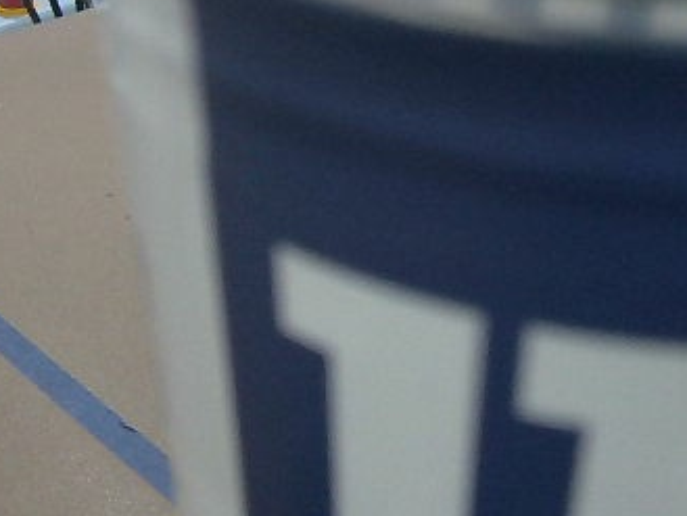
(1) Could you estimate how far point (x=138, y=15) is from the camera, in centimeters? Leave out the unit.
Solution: 17.5
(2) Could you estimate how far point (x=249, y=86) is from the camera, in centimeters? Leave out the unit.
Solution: 14.6
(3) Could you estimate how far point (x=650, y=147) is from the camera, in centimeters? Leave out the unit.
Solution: 12.6
